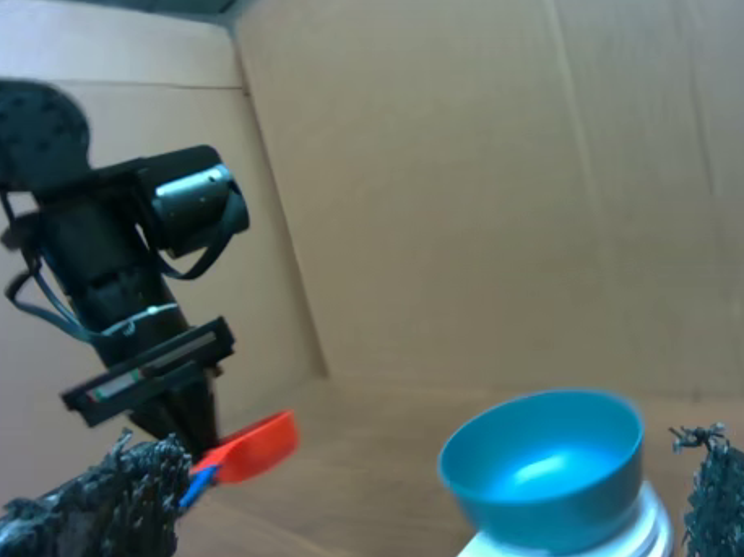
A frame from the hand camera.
[request] Robot self-check: advance 60 centimetres in gripper direction; still short of the blue bowl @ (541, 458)? Write 1 for yes and 0 for no.
[reply] 0
[request] Sideways adjustment for the blue bowl? Round it. Write numbers in words.
[reply] Nine centimetres to the right.
